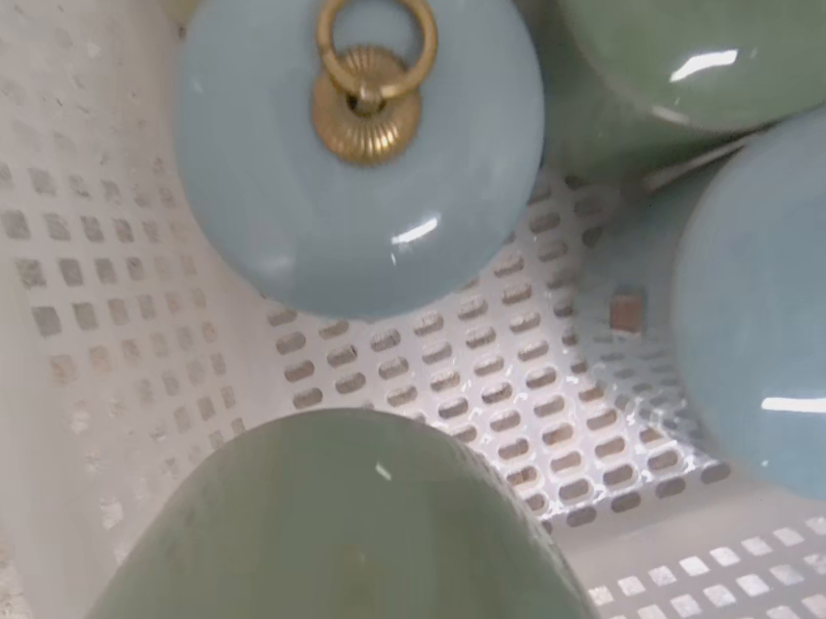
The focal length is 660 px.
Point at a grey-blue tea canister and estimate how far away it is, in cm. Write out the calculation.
Pixel: (358, 135)
Edges: (177, 105), (542, 125)
Apparent span = √((542 − 177)² + (125 − 105)²) = 366 px
True span ≈ 7.4 cm
Distance from the camera = focal length × true span ÷ apparent span = 660 × 7.4 ÷ 366 = 13.3 cm
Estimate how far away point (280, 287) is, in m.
0.139
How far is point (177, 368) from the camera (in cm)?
18.2
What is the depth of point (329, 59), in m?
0.123
